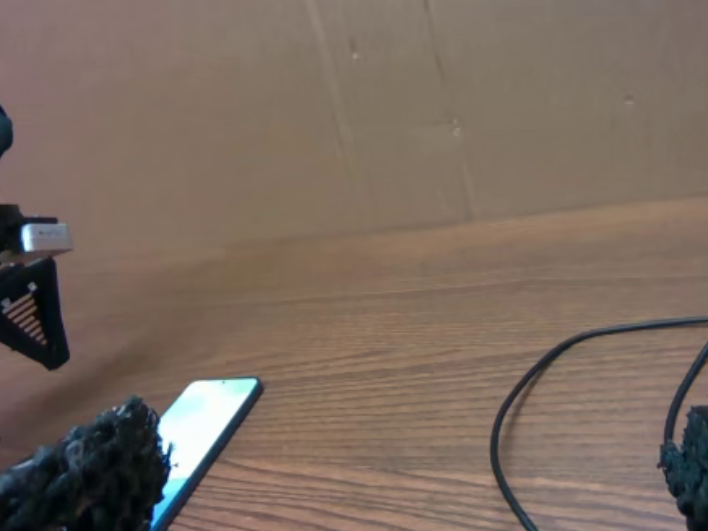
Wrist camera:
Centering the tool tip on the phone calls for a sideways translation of 17.9 centimetres to the left.
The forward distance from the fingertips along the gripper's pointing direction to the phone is 24.5 centimetres.
